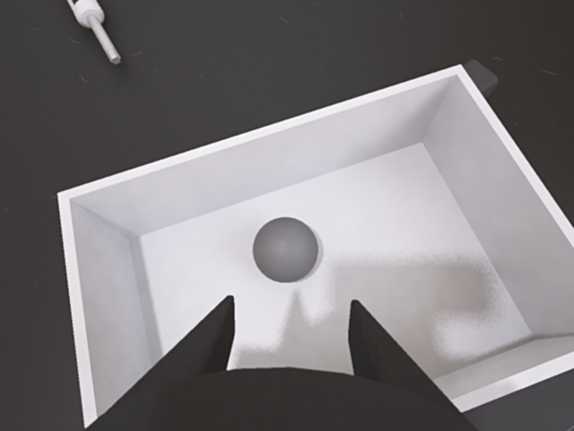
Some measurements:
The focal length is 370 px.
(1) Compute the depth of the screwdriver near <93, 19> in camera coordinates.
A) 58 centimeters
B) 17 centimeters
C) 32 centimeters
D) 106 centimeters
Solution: C)
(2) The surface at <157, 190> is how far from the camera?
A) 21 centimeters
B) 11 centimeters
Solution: A)
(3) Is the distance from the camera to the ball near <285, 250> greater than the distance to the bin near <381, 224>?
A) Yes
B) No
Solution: B)
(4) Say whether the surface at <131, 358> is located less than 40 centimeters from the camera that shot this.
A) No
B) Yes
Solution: B)
